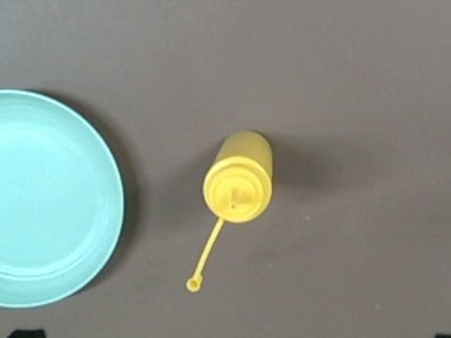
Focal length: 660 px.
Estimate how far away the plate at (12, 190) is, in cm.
60.5
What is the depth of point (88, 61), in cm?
58.8
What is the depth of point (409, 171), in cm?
60.1
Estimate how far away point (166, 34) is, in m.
0.585
